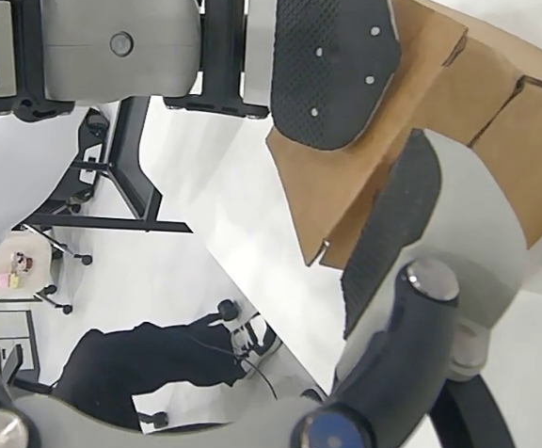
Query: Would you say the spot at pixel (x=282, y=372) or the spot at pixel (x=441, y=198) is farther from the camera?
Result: The spot at pixel (x=282, y=372)
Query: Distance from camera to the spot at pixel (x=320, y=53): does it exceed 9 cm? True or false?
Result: True
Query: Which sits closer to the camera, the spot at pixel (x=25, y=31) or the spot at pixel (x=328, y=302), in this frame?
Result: The spot at pixel (x=25, y=31)
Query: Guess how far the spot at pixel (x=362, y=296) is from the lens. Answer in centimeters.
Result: 9.2 cm
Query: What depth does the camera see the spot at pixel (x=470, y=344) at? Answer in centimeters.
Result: 8.5 cm
